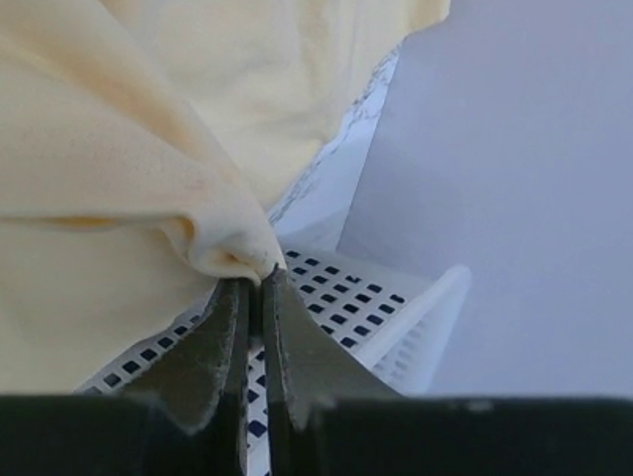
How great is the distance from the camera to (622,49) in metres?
0.31

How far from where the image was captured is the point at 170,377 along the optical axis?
0.08 meters

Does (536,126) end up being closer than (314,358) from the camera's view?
No

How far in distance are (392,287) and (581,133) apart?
0.426ft

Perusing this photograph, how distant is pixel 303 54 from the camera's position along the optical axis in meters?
0.29

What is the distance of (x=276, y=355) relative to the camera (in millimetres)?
92

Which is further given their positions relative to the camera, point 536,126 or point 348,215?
point 348,215

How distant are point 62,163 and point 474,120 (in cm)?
26.8

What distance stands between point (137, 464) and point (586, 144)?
341 mm

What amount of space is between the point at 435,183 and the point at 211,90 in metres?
0.19

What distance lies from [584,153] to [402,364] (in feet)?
0.54

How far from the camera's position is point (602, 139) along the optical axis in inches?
12.92

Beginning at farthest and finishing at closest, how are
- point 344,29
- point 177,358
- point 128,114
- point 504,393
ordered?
point 504,393 > point 344,29 > point 128,114 > point 177,358

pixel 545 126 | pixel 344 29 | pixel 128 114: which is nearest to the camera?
pixel 128 114

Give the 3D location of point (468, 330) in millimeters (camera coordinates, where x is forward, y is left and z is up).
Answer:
(415, -98, -59)

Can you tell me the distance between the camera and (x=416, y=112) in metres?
0.39

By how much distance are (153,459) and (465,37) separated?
357 millimetres

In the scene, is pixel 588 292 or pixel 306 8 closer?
pixel 306 8

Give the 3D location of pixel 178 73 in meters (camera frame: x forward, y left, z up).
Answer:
(0.234, 0.054, 0.064)

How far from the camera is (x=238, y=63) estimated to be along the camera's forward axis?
0.26 m

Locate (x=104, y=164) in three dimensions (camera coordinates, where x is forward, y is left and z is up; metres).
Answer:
(0.159, 0.057, 0.020)

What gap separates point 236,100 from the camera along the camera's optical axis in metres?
0.27

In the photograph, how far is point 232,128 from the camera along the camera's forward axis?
0.28m
